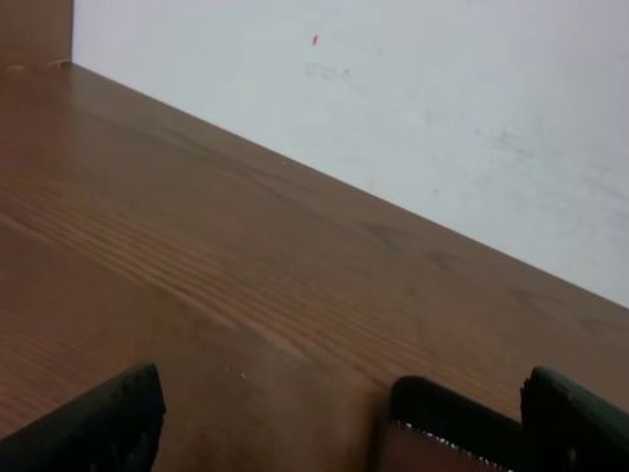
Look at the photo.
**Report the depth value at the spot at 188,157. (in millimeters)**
about 536mm

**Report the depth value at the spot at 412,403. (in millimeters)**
about 290mm

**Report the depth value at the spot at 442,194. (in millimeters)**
about 595mm

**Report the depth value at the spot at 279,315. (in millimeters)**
about 357mm

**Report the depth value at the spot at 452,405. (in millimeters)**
about 285mm

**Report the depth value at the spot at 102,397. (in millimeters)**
about 77mm

